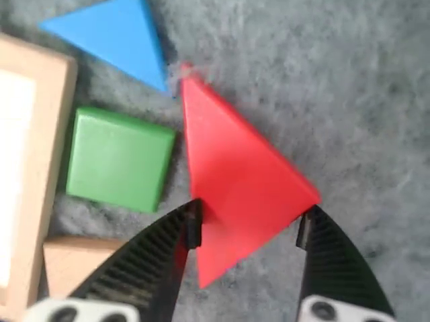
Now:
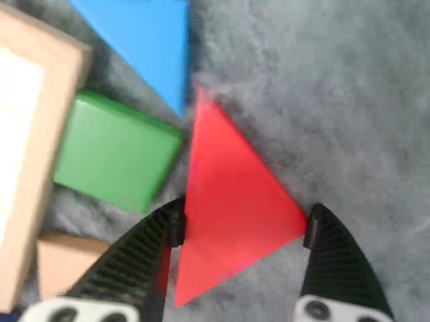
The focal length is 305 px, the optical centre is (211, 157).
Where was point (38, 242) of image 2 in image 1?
[45, 245]
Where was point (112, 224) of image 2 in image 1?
[112, 221]
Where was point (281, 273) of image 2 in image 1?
[283, 251]
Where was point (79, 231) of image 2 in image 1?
[81, 231]
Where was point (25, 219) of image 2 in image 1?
[30, 220]
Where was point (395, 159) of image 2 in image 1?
[371, 119]
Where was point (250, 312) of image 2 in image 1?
[259, 297]
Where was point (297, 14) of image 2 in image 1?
out of view
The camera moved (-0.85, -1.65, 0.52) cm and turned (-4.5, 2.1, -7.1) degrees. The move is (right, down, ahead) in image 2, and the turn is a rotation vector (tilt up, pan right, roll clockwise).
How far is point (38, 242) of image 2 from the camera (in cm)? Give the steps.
Same point in image 1: (45, 245)
Lens distortion: small
Without the rotation = (45, 245) rotated by (4.5, -2.1, 7.1) degrees = (25, 199)
Parallax in y = 199 - 242 = -43 px
Pixels from centre = 199 - 157 = 42 px
Depth = (focal length * move down - pixels from centre * move ahead) / parallax = (305 * (-1.65) - 42 * 0.52) / (-43) = (-503.25 - 21.84) / (-43) = -525.09 / (-43) = 12.2 cm
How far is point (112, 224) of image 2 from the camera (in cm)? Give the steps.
Same point in image 1: (112, 221)
Lens distortion: small
Without the rotation = (112, 221) rotated by (4.5, -2.1, 7.1) degrees = (95, 184)
Parallax in y = 184 - 224 = -40 px
Pixels from centre = 184 - 157 = 27 px
Depth = (focal length * move down - pixels from centre * move ahead) / parallax = (305 * (-1.65) - 27 * 0.52) / (-40) = (-503.25 - 14.04) / (-40) = -517.29 / (-40) = 12.9 cm
